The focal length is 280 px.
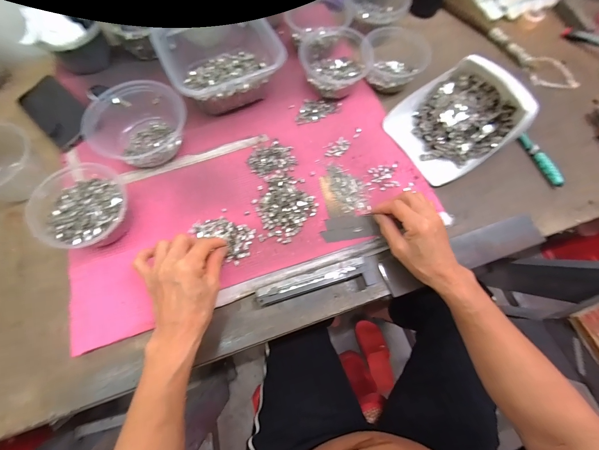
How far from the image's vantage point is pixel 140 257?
1.064 ft

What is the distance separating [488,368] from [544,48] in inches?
26.68

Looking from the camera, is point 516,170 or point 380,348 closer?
point 516,170

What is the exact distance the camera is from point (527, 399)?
29.6 cm

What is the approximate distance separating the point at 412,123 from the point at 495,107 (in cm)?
12.4

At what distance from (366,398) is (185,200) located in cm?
54.7

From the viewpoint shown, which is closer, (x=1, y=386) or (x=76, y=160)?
(x=1, y=386)

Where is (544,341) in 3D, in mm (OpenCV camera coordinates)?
(426, 202, 479)

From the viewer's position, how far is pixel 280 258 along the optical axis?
1.259 ft

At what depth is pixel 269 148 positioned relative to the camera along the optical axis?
0.44 meters

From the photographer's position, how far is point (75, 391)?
32.9cm

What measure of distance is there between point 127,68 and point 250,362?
91.4 cm

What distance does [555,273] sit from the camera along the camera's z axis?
691 mm

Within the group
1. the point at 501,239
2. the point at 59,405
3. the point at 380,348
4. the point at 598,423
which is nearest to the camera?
the point at 598,423

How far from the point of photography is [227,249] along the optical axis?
1.236 feet

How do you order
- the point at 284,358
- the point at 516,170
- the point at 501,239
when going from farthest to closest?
the point at 284,358
the point at 516,170
the point at 501,239

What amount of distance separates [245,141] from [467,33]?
20.23 inches

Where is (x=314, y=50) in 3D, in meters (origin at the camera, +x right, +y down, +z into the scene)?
(0.026, -0.305, 0.484)

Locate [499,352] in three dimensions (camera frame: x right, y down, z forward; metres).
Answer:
(0.224, 0.143, 0.310)

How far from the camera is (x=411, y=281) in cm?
37.5

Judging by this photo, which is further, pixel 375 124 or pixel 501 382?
pixel 375 124

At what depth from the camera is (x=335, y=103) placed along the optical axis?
48.0 cm

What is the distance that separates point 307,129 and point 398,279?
0.903 feet
